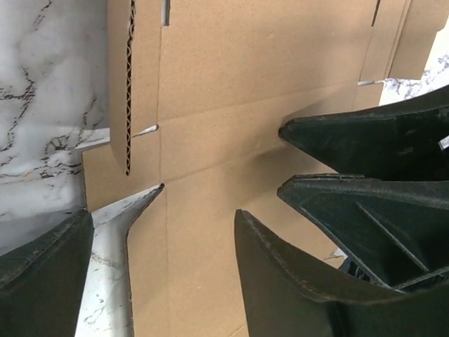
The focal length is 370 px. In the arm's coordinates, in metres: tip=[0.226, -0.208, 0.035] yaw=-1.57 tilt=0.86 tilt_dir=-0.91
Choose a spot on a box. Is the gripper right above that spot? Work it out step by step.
Box: pixel (247, 42)
Spot straight below the gripper: (129, 199)
Gap right in the image ≈ 0.073 m
Gap up in the image ≈ 0.064 m
Image right, in the arm's axes = (cos(yaw), sin(yaw)) = (cos(-1.57), sin(-1.57)) = (0.001, -1.000)
Image up, in the arm's axes = (-sin(yaw), cos(yaw)) = (1.000, 0.001)
Move = gap right × image right + gap up × image up = 0.073 × (0.001, -1.000) + 0.064 × (1.000, 0.001) = (0.064, -0.073) m
New position = tip + move = (0.226, -0.208) + (0.064, -0.073) = (0.290, -0.281) m
Length of the move = √(0.064² + (-0.073)²) = 0.097 m
Lined up (within 0.02 m)? 0.097 ≥ 0.02, so no
